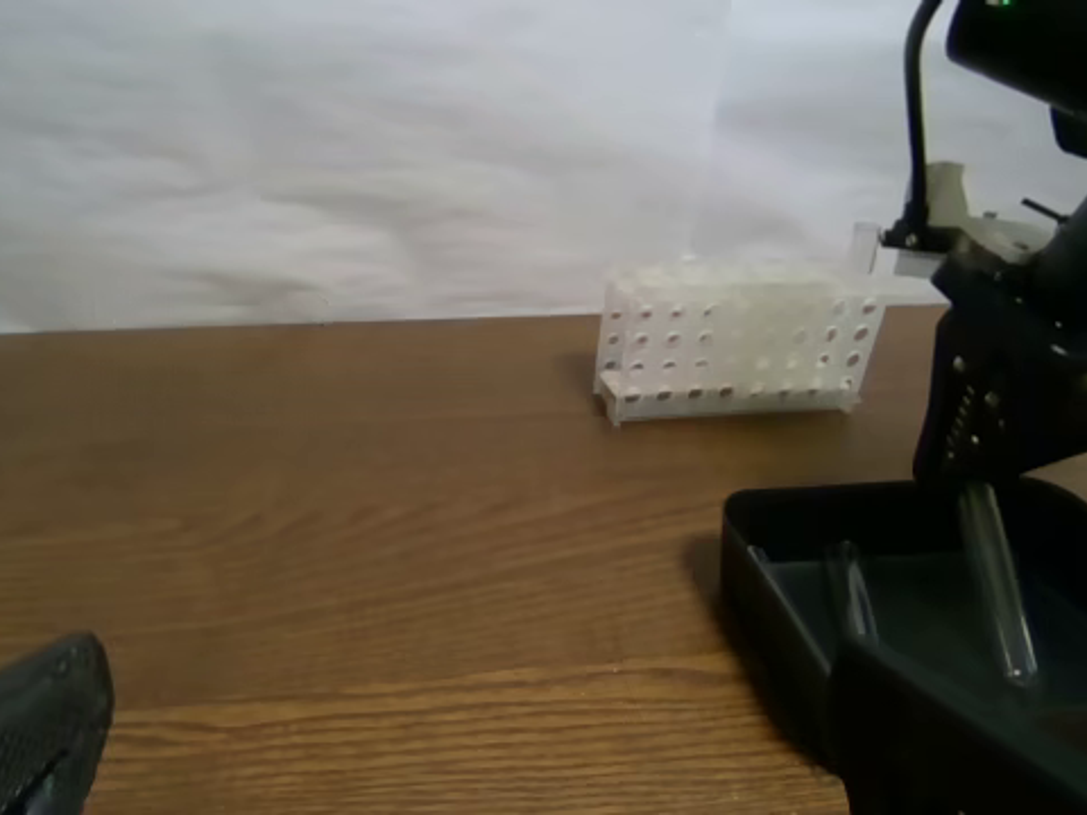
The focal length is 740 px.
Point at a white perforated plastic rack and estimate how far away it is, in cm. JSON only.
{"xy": [732, 338], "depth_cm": 47.6}
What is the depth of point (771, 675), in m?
0.310
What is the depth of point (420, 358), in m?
0.573
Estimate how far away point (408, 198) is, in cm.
58.8
